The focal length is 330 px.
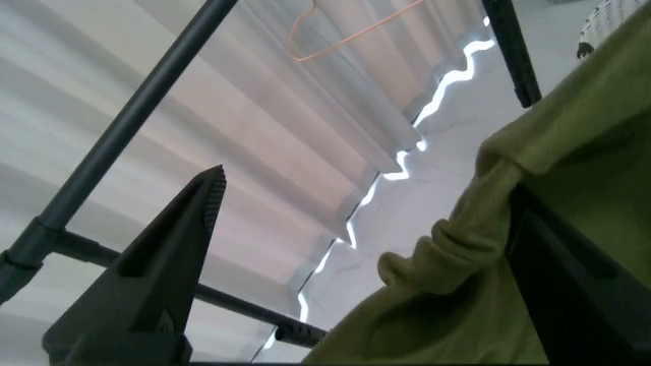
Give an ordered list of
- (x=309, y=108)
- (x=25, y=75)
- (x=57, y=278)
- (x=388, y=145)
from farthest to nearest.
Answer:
1. (x=388, y=145)
2. (x=309, y=108)
3. (x=57, y=278)
4. (x=25, y=75)

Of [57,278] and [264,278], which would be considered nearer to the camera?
[57,278]

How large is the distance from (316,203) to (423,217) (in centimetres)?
45.1

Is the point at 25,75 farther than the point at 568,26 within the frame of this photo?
No

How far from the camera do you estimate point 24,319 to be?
0.94 meters

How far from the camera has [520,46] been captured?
671mm

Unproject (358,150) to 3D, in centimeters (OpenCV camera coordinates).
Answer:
(15.7, -14.8, 147.3)

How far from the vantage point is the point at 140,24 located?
0.87 metres

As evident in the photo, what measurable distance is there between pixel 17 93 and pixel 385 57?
3.923ft

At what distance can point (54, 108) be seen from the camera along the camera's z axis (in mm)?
825

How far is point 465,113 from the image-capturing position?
1499mm

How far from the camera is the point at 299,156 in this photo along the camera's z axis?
131.4 cm

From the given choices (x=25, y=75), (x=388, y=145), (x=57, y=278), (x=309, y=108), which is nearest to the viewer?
(x=25, y=75)

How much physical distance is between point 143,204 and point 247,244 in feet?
1.39

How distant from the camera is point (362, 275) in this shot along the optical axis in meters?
1.40

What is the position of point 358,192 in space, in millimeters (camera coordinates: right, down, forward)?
(168, 40, 1571)

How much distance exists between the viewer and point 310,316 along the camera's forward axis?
1457mm

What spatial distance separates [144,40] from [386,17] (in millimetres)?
894

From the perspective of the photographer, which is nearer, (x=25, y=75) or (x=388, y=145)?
(x=25, y=75)

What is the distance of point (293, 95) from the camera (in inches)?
47.31

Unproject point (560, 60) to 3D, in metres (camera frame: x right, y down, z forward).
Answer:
(0.969, -0.505, 1.332)

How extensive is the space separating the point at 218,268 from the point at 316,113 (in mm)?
707

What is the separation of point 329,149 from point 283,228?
38.0 cm
